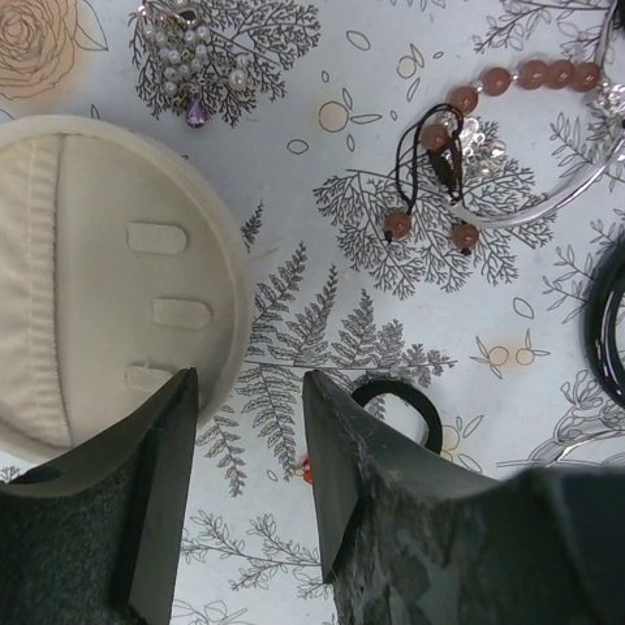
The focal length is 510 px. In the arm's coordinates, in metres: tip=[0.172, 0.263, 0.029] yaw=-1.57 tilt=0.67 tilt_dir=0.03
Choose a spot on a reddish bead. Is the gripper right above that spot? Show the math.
Reddish bead: pixel (498, 77)
Going straight down, the gripper lands at: (255, 358)
Error right in the image ≈ 0.072 m
Error up in the image ≈ 0.087 m
Image right, in the arm's axes = (cos(yaw), sin(yaw)) = (cos(-1.57), sin(-1.57)) = (0.001, -1.000)
Image up, in the arm's axes = (-sin(yaw), cos(yaw)) = (1.000, 0.001)
Move = error right × image right + error up × image up = 0.072 × (0.001, -1.000) + 0.087 × (1.000, 0.001) = (0.087, -0.072) m
Target = tip + move = (0.172, 0.263) + (0.087, -0.072) = (0.259, 0.191) m
Length of the move = √(0.087² + (-0.072)²) = 0.113 m
Lined up (within 0.02 m)? 0.113 ≥ 0.02, so no
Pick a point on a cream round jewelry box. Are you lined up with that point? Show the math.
Cream round jewelry box: pixel (31, 276)
Going straight down, the gripper lands at: (255, 358)
Error right in the image ≈ -0.063 m
Error up in the image ≈ 0.031 m
Image right, in the arm's axes = (cos(yaw), sin(yaw)) = (cos(-1.57), sin(-1.57)) = (0.001, -1.000)
Image up, in the arm's axes = (-sin(yaw), cos(yaw)) = (1.000, 0.001)
Move = error right × image right + error up × image up = -0.063 × (0.001, -1.000) + 0.031 × (1.000, 0.001) = (0.031, 0.063) m
Target = tip + move = (0.172, 0.263) + (0.031, 0.063) = (0.203, 0.326) m
Length of the move = √(0.031² + 0.063²) = 0.070 m
Lined up (within 0.02 m)? 0.070 ≥ 0.02, so no
